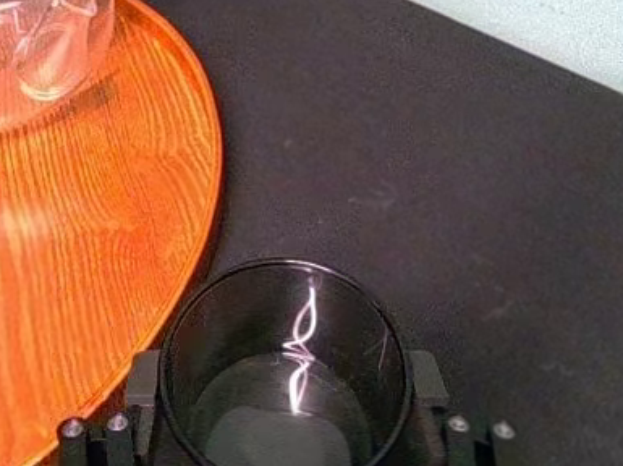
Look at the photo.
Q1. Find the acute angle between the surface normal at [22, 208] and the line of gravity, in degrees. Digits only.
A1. 0

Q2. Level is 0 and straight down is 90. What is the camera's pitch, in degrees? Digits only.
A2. 54

